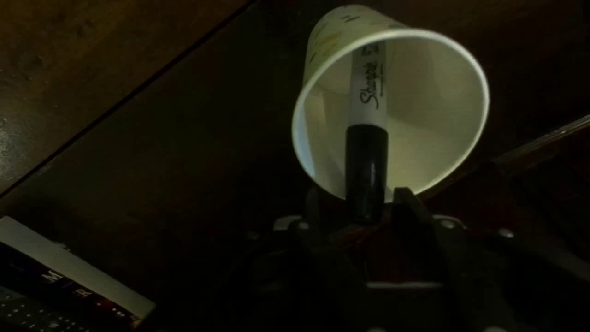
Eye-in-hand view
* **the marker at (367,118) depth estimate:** 17 cm.
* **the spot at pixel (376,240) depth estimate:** 35 cm.
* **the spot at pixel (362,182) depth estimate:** 16 cm.
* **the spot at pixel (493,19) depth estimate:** 23 cm.
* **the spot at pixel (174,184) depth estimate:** 31 cm.
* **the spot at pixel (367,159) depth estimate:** 16 cm.
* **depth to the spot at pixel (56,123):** 27 cm.
